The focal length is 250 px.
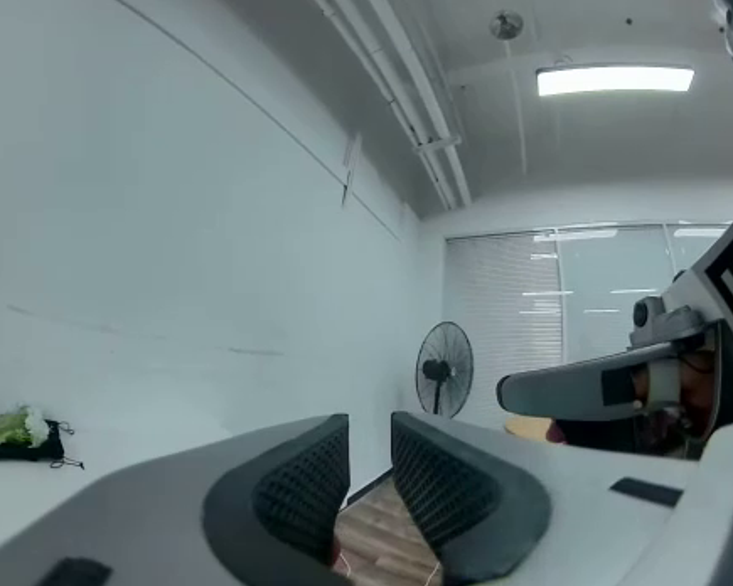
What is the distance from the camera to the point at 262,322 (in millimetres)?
1018

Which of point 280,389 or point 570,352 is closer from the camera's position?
point 280,389

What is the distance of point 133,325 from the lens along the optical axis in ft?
1.993

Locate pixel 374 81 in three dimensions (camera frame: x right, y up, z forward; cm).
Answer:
(4.7, 123.3, 122.8)

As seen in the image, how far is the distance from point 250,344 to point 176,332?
0.300 metres

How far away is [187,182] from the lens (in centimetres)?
75.7

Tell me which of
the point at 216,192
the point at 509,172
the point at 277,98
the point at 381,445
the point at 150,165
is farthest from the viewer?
the point at 509,172

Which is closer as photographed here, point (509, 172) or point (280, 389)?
point (280, 389)

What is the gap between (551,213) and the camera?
212.7 cm

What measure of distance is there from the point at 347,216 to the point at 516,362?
1.782 m

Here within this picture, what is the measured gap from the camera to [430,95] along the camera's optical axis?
1253mm

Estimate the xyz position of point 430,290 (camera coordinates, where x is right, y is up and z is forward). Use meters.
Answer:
(0.626, 0.025, 2.444)

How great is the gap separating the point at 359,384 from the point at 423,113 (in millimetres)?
1812

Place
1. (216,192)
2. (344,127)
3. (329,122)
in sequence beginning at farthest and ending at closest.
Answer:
(344,127) → (329,122) → (216,192)

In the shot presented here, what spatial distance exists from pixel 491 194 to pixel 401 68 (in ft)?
5.848

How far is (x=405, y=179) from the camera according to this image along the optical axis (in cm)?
239.2

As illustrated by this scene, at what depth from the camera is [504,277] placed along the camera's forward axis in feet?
7.194

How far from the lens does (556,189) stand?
7.074 ft

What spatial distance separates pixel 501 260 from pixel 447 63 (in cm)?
182.7

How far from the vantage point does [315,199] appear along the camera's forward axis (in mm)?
1341

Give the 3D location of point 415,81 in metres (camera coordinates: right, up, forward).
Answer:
(0.276, 1.206, 1.187)

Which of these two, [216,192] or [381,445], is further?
[381,445]

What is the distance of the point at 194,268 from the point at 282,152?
0.729m
